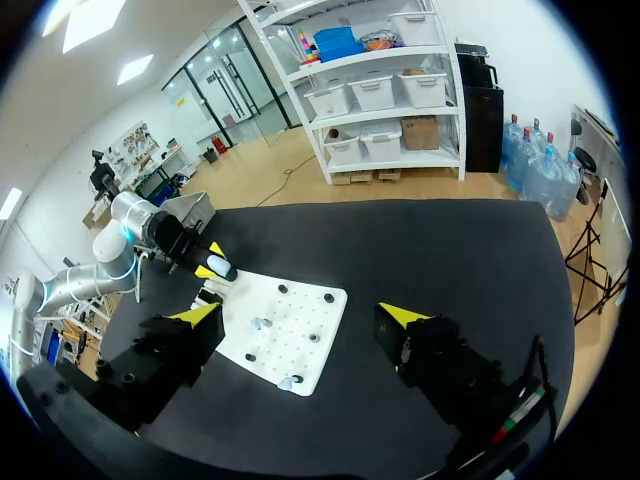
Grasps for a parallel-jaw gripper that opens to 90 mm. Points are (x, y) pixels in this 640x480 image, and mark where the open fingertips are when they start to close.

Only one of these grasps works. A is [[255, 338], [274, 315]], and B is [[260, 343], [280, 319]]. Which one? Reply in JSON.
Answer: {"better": "A", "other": "misses"}

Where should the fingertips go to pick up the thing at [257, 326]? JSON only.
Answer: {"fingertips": [[262, 314], [264, 334]]}

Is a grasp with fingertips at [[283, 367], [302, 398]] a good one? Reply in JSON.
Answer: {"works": true}

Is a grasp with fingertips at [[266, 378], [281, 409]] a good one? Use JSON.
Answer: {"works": false, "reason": "misses"}

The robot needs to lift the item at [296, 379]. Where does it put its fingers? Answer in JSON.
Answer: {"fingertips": [[284, 372], [301, 393]]}

